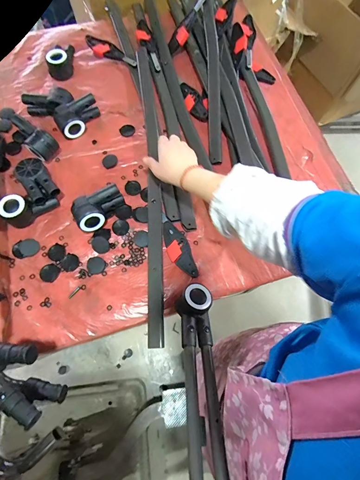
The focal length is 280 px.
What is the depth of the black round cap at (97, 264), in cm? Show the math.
Edge pixels: (86, 265), (106, 265)
True size ≈ 3.9 cm
Size in the image = 106 - 86 = 20 px
Depth = focal length * true size / size in the image = 280 * 3.9 / 20 = 54.6 cm
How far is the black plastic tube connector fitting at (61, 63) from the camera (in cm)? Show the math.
Edge pixels: (59, 46), (59, 81)
True size ≈ 8.8 cm
Size in the image = 81 - 46 = 35 px
Depth = focal length * true size / size in the image = 280 * 8.8 / 35 = 70.4 cm
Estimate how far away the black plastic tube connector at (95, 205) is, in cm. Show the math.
Edge pixels: (74, 219), (124, 199)
True size ≈ 10.7 cm
Size in the image = sqrt((124 - 74)^2 + (219 - 199)^2) = 54 px
Depth = focal length * true size / size in the image = 280 * 10.7 / 54 = 55.5 cm
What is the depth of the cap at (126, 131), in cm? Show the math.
Edge pixels: (119, 131), (135, 131)
True size ≈ 3.8 cm
Size in the image = 135 - 119 = 16 px
Depth = focal length * true size / size in the image = 280 * 3.8 / 16 = 66.5 cm
